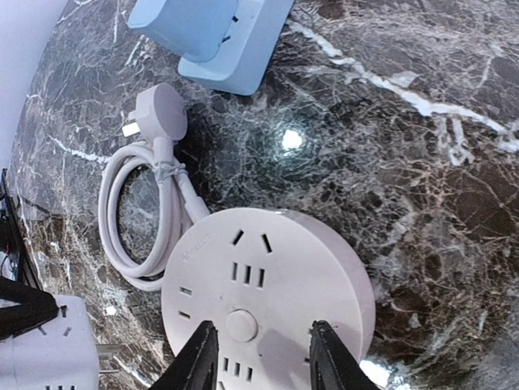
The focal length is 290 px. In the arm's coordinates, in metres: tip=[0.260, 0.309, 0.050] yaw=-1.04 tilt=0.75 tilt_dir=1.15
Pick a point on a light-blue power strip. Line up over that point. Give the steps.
Light-blue power strip: pixel (214, 23)
Going straight down, the gripper lands at: (281, 324)
Offset right in the picture: about -0.030 m
Offset up in the picture: about 0.137 m
Picture right, in the arm's axes = (cos(yaw), sin(yaw)) = (cos(-1.04), sin(-1.04)) = (0.506, -0.862)
Picture up, in the arm's axes = (-sin(yaw), cos(yaw)) = (0.862, 0.506)
Move = offset right * picture right + offset up * picture up = -0.030 * (0.506, -0.862) + 0.137 * (0.862, 0.506) = (0.103, 0.095) m
New position = tip + move = (0.260, 0.309) + (0.103, 0.095) = (0.363, 0.404) m
Distance to move = sqrt(0.103^2 + 0.095^2) = 0.140 m
Already lined up (within 0.02 m)? 0.140 >= 0.02, so no
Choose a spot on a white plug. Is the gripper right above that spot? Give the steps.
White plug: pixel (153, 112)
Going straight down, the gripper lands at: (281, 324)
Offset right in the picture: about -0.073 m
Offset up in the picture: about 0.099 m
Picture right, in the arm's axes = (cos(yaw), sin(yaw)) = (cos(-1.04), sin(-1.04)) = (0.506, -0.862)
Picture up, in the arm's axes = (-sin(yaw), cos(yaw)) = (0.862, 0.506)
Move = offset right * picture right + offset up * picture up = -0.073 * (0.506, -0.862) + 0.099 * (0.862, 0.506) = (0.048, 0.113) m
New position = tip + move = (0.260, 0.309) + (0.048, 0.113) = (0.308, 0.422) m
Distance to move = sqrt(0.048^2 + 0.113^2) = 0.123 m
Lined up (within 0.02 m)? 0.123 >= 0.02, so no
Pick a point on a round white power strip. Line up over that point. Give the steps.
Round white power strip: pixel (273, 270)
Going straight down, the gripper lands at: (281, 324)
Offset right in the picture: about -0.003 m
Offset up in the picture: about 0.022 m
Picture right, in the arm's axes = (cos(yaw), sin(yaw)) = (cos(-1.04), sin(-1.04)) = (0.506, -0.862)
Picture up, in the arm's axes = (-sin(yaw), cos(yaw)) = (0.862, 0.506)
Move = offset right * picture right + offset up * picture up = -0.003 * (0.506, -0.862) + 0.022 * (0.862, 0.506) = (0.017, 0.014) m
New position = tip + move = (0.260, 0.309) + (0.017, 0.014) = (0.277, 0.323) m
Distance to move = sqrt(0.017^2 + 0.014^2) = 0.022 m
Already lined up (within 0.02 m)? 0.022 >= 0.02, so no
